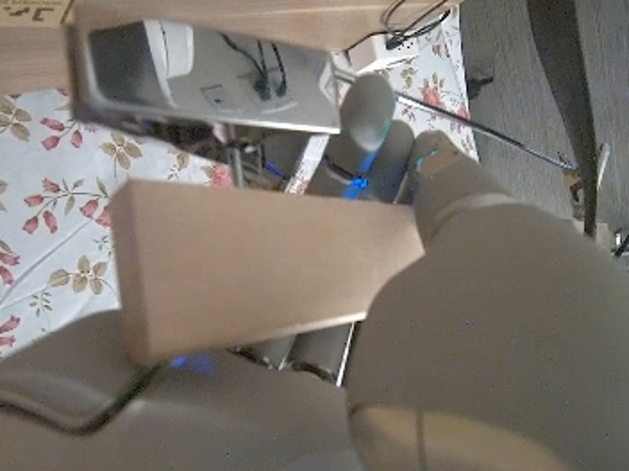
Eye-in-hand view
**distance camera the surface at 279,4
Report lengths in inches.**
about 21.2 in

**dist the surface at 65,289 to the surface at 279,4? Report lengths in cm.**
about 44.3 cm

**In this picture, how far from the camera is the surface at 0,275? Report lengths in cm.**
about 49.8 cm

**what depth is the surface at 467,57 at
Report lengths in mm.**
about 2005 mm

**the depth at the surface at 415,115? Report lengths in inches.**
about 38.0 in

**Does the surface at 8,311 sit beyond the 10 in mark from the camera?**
yes

